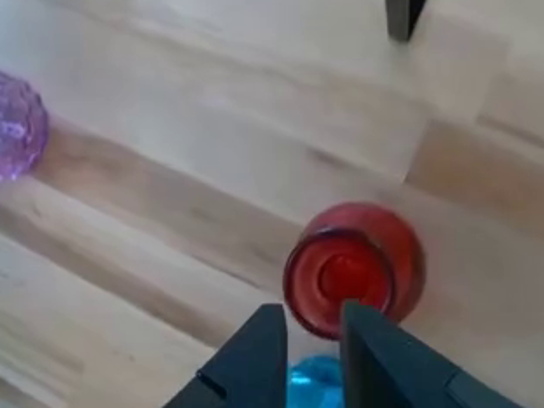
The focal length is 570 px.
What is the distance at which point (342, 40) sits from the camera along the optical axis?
12.73 inches

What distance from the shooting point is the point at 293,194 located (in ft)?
1.07

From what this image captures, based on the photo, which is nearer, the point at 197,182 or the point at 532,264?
the point at 532,264

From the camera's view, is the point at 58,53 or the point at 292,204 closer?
the point at 292,204

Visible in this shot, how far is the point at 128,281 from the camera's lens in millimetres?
352

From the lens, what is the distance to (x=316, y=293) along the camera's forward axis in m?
0.22

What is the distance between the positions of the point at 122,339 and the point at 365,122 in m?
0.20

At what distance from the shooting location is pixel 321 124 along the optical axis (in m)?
0.32

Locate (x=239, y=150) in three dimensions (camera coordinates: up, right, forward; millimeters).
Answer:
(31, -19, 337)

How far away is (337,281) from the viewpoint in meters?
0.22

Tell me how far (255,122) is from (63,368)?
201mm

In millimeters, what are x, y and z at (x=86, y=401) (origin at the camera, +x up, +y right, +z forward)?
(-127, -119, 356)

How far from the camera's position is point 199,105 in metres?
0.34

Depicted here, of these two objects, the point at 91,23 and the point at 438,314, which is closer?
the point at 438,314

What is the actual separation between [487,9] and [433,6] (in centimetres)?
2.8

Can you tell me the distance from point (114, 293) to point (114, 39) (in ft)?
0.53

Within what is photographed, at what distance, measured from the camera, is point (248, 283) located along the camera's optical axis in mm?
332

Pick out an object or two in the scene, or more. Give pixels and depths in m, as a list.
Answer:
- red vase [354, 271]: 0.214 m
